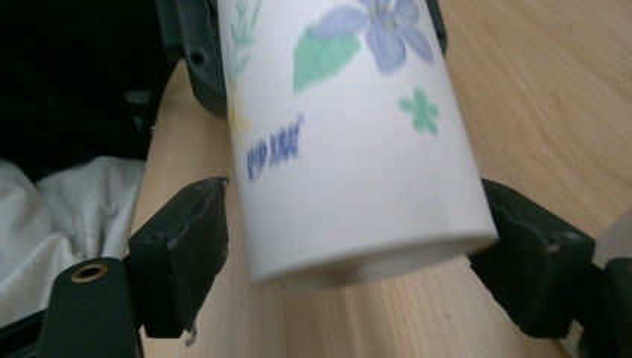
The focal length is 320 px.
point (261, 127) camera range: 8.2 cm.
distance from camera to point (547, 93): 25.5 cm.
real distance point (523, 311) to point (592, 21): 35.4 cm.
